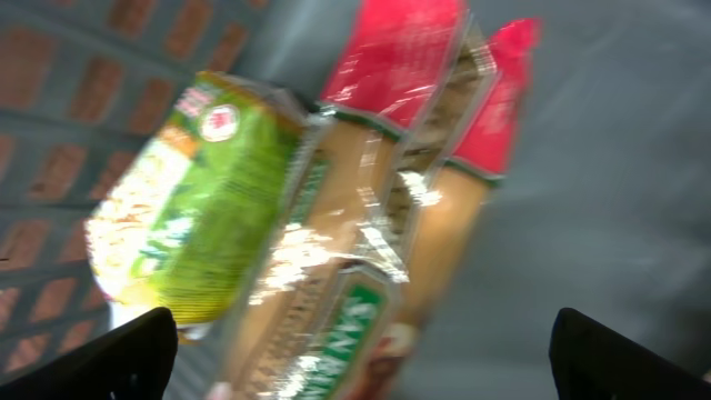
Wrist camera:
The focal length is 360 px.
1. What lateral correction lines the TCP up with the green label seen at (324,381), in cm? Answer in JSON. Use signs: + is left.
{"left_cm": 1.2}
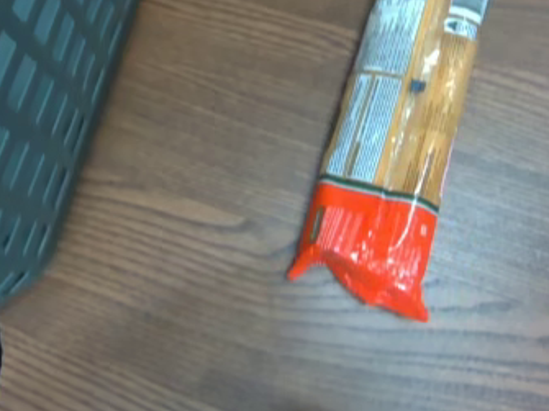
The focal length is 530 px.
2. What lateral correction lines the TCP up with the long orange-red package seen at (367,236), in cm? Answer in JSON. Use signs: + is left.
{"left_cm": -6.0}
